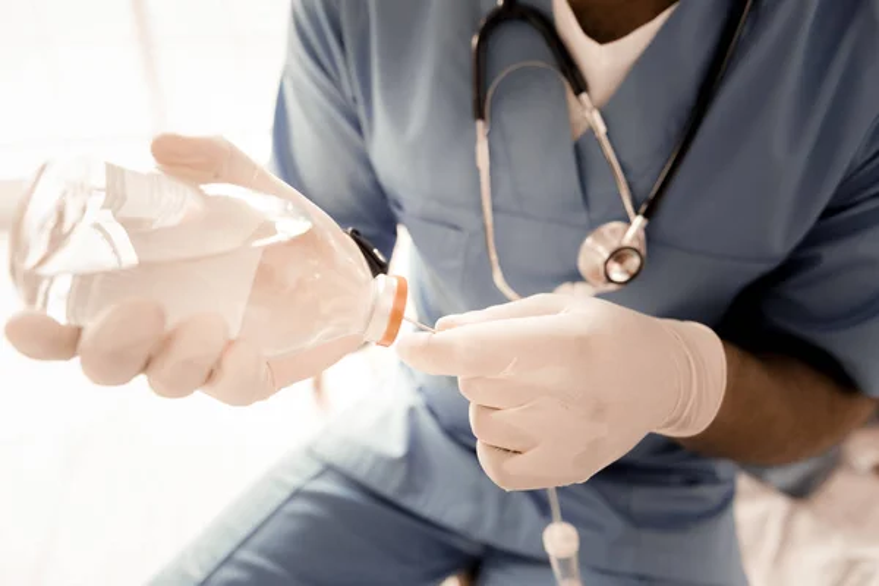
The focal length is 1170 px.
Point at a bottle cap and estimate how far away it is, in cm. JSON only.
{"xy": [387, 309], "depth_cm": 56.2}
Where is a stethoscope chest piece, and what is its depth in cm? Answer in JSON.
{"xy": [613, 255], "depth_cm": 65.9}
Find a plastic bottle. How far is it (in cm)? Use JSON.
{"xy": [195, 258], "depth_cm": 56.3}
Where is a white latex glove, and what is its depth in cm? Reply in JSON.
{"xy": [572, 383], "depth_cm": 60.6}
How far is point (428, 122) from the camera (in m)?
0.694
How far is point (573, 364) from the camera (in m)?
0.604
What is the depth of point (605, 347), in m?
0.611
